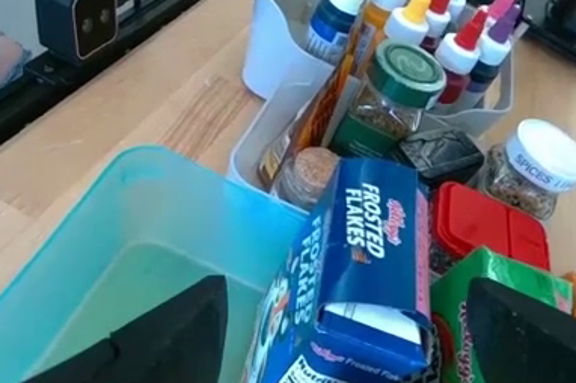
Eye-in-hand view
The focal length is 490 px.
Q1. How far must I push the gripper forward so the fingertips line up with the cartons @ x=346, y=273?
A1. 3.6 centimeters.

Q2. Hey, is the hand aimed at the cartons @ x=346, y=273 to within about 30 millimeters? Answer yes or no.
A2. Yes.

